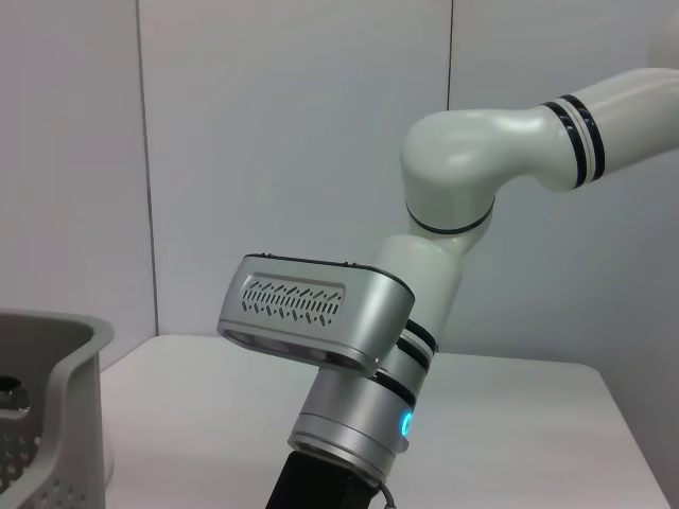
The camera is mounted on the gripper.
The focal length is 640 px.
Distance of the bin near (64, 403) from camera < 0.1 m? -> No
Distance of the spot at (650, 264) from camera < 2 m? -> Yes
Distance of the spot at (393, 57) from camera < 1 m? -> Yes
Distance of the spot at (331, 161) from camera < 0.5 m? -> No
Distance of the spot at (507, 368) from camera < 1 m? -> Yes
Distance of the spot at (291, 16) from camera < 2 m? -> Yes
